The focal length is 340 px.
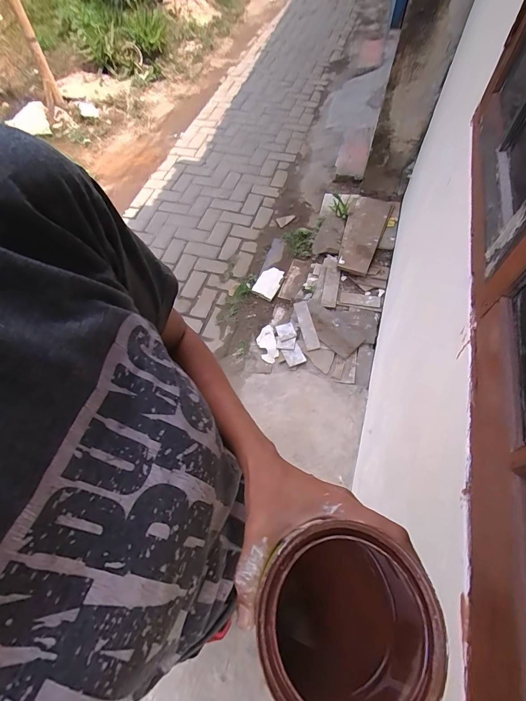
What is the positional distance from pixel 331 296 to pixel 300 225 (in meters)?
0.659

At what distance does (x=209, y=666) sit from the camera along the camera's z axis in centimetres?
107.6

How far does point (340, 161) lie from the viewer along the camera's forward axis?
2.335 m

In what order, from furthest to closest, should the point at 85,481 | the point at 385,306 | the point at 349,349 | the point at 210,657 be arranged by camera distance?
the point at 385,306 > the point at 349,349 > the point at 210,657 > the point at 85,481

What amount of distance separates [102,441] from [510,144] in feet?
2.887

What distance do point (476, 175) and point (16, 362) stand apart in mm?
1013

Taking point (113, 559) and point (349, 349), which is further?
point (349, 349)

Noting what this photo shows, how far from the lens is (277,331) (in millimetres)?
1724

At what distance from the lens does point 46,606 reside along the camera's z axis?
0.554 ft

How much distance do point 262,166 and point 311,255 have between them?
943mm

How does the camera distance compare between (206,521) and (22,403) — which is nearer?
(22,403)

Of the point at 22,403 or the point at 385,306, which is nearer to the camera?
the point at 22,403

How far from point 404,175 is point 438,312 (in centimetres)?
90.7

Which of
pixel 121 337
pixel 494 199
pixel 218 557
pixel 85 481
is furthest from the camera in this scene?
pixel 494 199

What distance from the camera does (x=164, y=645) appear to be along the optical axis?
217mm

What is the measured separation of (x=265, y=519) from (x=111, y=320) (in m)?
0.172

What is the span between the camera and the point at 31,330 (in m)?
0.169

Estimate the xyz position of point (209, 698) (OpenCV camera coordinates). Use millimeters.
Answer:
(-162, 1044, 1028)

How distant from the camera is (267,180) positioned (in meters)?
2.396

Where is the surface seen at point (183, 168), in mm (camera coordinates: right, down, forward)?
(-598, -1371, 2583)

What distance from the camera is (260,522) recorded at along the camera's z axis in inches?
9.59

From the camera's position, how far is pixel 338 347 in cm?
162.5

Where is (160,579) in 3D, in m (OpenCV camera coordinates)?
(-0.062, 0.138, 0.207)
